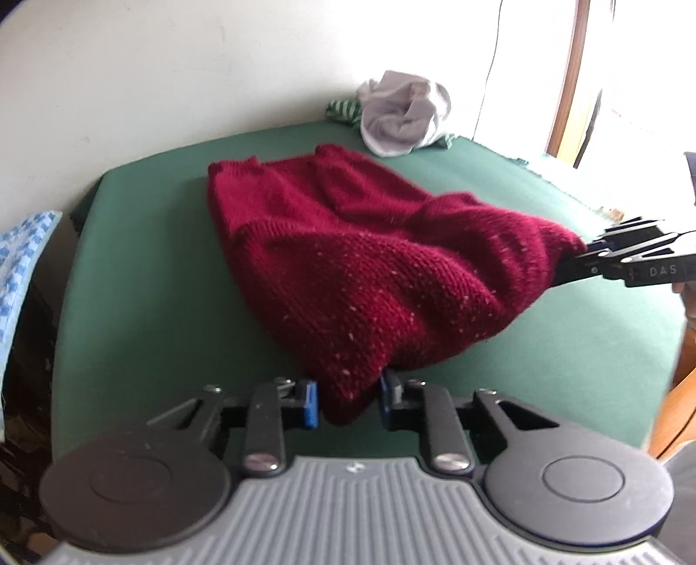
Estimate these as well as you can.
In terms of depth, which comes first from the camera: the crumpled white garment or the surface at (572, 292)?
the surface at (572, 292)
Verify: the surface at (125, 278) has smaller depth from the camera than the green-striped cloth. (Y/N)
Y
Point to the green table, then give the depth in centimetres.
(144, 278), 25.1 centimetres
